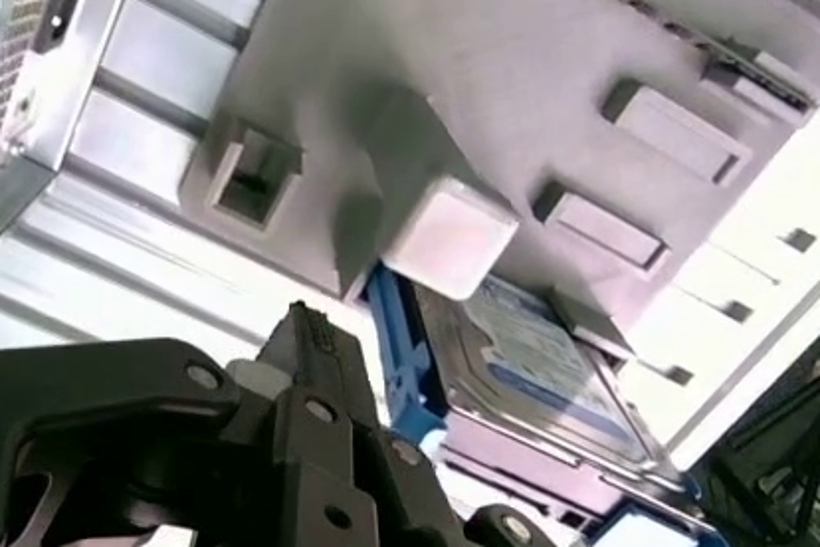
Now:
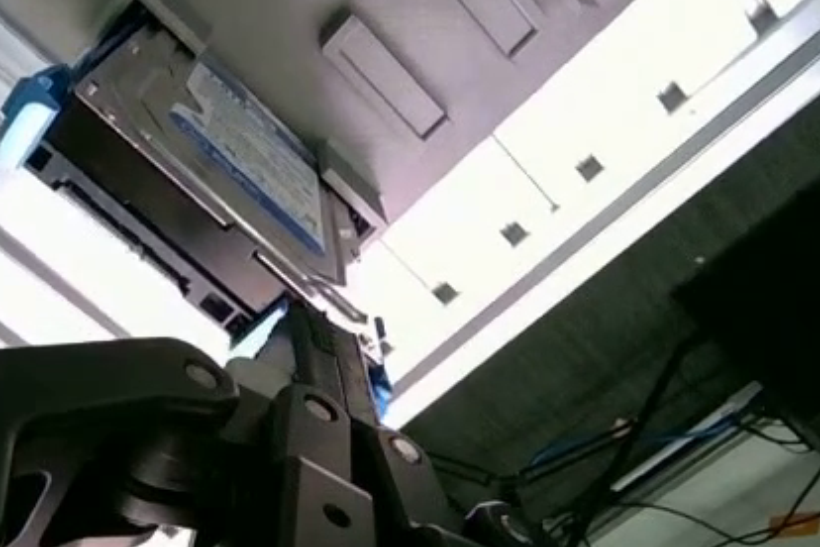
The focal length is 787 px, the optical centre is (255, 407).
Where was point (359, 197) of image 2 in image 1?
[607, 340]
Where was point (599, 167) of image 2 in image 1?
[811, 238]
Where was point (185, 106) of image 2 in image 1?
[484, 346]
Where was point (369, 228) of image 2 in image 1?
[620, 361]
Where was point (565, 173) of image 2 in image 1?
[779, 251]
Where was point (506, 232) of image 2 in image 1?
[729, 311]
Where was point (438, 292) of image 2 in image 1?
[673, 375]
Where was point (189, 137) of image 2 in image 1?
[507, 383]
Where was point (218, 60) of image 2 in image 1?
hidden
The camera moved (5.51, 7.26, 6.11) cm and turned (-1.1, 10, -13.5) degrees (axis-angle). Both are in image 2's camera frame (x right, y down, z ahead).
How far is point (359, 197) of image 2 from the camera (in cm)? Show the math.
Match in image 1: (607, 340)
Lens distortion: small
With the camera's turn undone = (607, 340) rotated by (1.1, -10, 13.5) degrees = (461, 393)
Shift in y = 393 − 197 = 196 px
Pixels from centre = 393 − 407 = -14 px
Depth = (focal length × move down − pixels from centre × move ahead) ÷ shift = (787 × 7.26 − (-14) × 6.11) ÷ 196 = (5713.62 − (-85.54)) ÷ 196 = 5799.16 ÷ 196 = 29.6 cm
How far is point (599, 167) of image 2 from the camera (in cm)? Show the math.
Match in image 1: (811, 238)
Lens distortion: too large to triangulate
Estimated depth ≈ 33.1 cm
